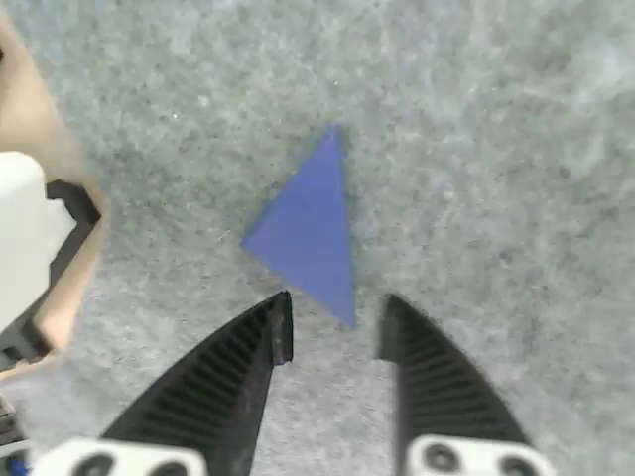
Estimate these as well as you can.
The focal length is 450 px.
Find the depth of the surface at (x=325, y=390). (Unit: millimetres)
176 mm.
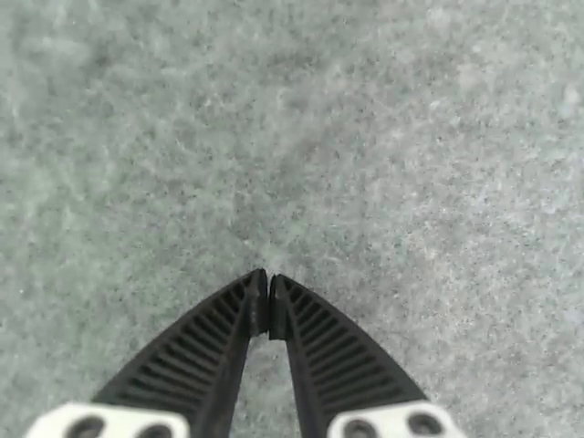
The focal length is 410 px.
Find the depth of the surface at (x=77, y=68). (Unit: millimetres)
128 mm.
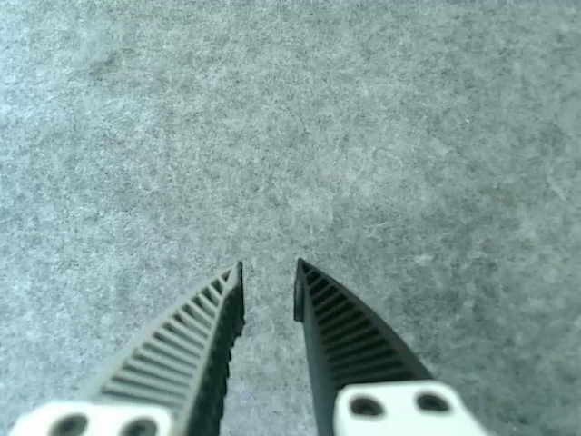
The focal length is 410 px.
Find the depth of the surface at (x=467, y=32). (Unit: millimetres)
202 mm.
